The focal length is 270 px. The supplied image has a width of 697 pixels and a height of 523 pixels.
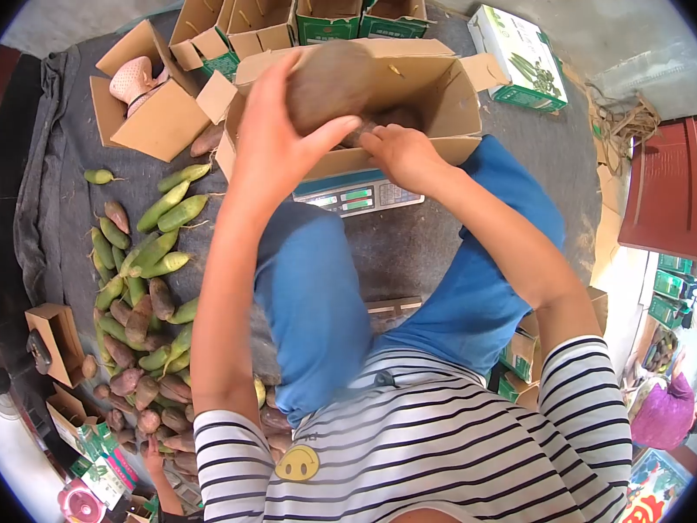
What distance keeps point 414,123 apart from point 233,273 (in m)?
0.513

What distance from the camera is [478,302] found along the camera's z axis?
0.363m

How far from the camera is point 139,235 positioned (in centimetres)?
69.5

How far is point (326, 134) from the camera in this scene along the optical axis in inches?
7.99

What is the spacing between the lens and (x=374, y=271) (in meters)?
0.732

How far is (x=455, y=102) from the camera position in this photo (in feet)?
1.289

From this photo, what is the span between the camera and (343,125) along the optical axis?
20.4 centimetres

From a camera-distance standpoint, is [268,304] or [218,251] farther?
[268,304]

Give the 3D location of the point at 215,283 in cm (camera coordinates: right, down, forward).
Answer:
(-11.2, 1.9, 20.6)

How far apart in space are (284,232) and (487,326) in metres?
0.324

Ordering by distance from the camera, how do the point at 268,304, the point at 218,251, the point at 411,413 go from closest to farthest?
the point at 218,251
the point at 411,413
the point at 268,304

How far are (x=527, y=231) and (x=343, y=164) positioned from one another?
268 mm

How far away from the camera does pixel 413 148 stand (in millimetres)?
296

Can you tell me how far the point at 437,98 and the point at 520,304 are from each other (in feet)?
1.372

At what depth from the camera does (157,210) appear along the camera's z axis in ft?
2.077

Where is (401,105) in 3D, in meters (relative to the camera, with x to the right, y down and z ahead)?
(0.113, -0.331, 0.492)

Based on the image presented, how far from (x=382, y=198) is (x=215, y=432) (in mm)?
610

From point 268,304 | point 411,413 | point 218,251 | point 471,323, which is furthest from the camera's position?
point 471,323

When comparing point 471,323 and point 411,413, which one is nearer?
point 411,413

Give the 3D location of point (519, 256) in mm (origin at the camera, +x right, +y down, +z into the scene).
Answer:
(193, -5, 259)

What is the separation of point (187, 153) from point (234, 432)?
0.767 meters

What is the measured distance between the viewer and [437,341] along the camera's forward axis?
1.364ft
